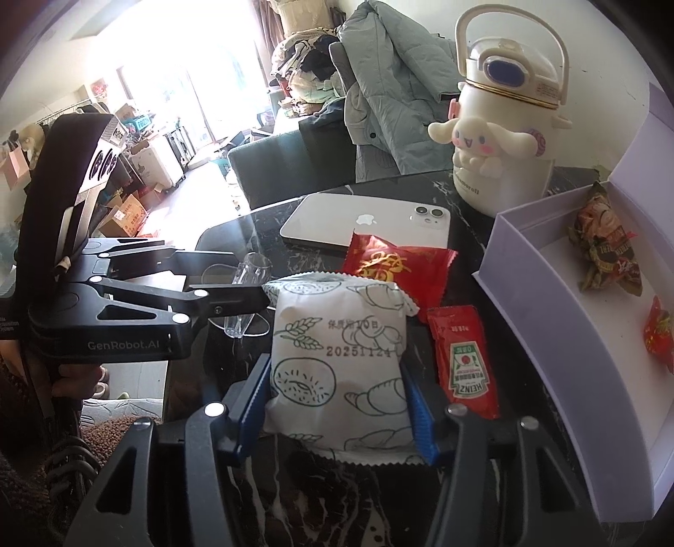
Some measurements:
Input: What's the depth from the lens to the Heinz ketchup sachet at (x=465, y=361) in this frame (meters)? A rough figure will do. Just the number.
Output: 0.13
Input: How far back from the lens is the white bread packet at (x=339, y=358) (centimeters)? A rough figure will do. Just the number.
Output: 10
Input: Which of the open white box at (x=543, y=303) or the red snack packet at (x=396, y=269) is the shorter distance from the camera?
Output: open white box
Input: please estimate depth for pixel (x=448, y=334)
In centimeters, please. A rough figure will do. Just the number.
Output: 14
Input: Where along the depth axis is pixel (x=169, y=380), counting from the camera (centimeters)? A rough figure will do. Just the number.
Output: 17
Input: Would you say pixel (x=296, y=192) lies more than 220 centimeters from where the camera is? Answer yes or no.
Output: No.
